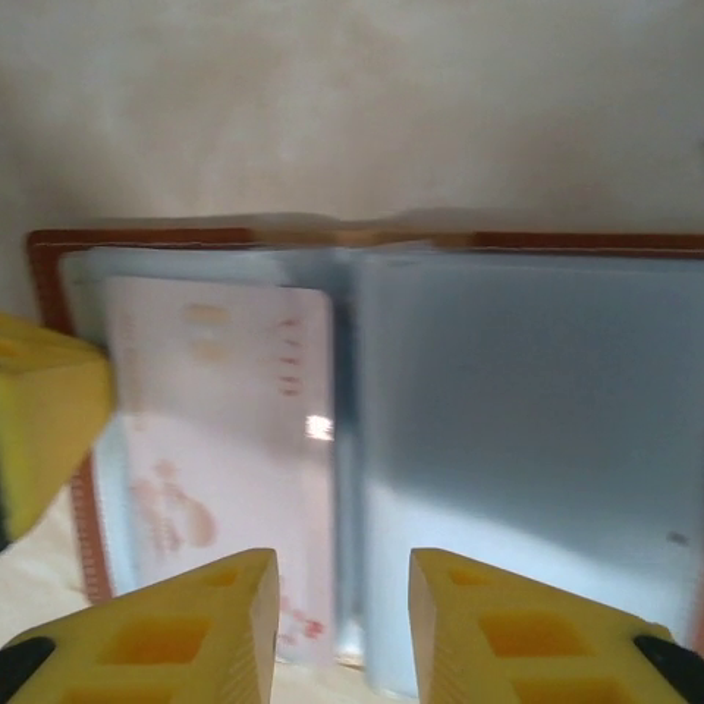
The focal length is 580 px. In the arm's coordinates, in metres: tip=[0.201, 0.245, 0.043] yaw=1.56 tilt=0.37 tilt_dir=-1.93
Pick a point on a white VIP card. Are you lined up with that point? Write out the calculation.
White VIP card: at (220, 363)
Going straight down, the gripper lands at: (384, 499)
Offset right in the picture ≈ -0.034 m
Offset up in the picture ≈ 0.025 m
Picture right, in the arm's axes = (cos(yaw), sin(yaw)) = (cos(1.56), sin(1.56)) = (0.011, 1.000)
Picture up, in the arm's axes = (-sin(yaw), cos(yaw)) = (-1.000, 0.011)
Move = offset right × picture right + offset up × picture up = -0.034 × (0.011, 1.000) + 0.025 × (-1.000, 0.011) = (-0.025, -0.034) m
New position = tip + move = (0.201, 0.245) + (-0.025, -0.034) = (0.176, 0.211) m
Distance to move = √((-0.025)² + (-0.034)²) = 0.042 m
Lined up (within 0.02 m)? 0.042 ≥ 0.02, so no
